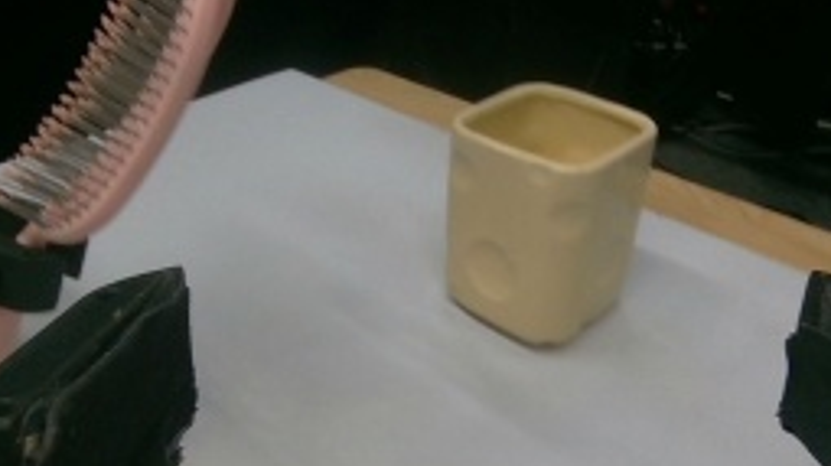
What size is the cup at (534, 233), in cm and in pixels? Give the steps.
Real span ≈ 13.4 cm
Edges: (514, 336), (563, 89)
Span in the image = √((563 − 514)² + (336 − 89)²) = 252 px
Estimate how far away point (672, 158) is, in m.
1.912
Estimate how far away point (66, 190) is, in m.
0.229
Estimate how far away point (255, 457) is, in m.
0.315
